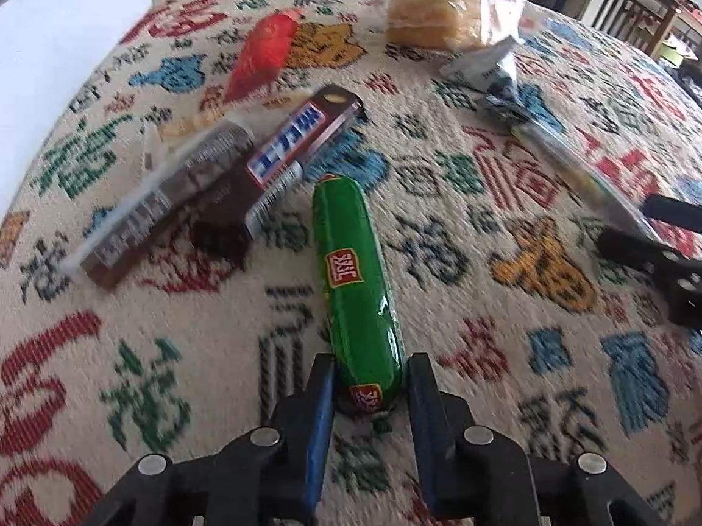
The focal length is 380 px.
Which one is closer to the lens, the brown chocolate bar at 277,168 or the bread at 442,19, in this image? The brown chocolate bar.
Can you measure the brown chocolate bar at 277,168 to the patterned tablecloth at 487,241 in m? 0.100 metres.
Please work out how wide the green sausage snack at 359,287 is. Report lengths in m. 0.021 metres.
How far away from the viewer does the red packet at 268,52 sit in m? 0.188 metres.
Which has the larger depth value, the patterned tablecloth at 487,241 or the green sausage snack at 359,287? The patterned tablecloth.
